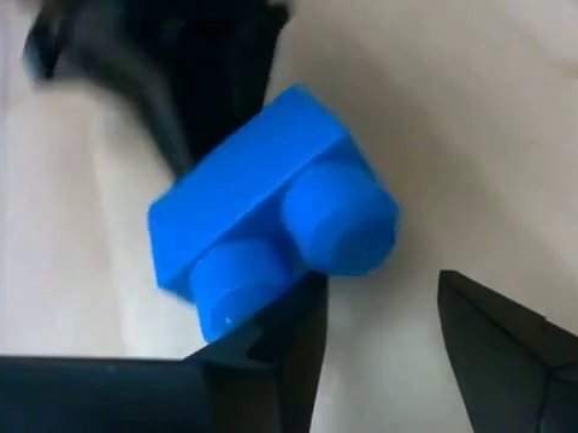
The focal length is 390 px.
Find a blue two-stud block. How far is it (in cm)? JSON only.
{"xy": [281, 209], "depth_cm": 10.0}
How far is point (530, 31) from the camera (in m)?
0.183
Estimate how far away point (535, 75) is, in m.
0.167
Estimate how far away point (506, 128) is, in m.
0.155
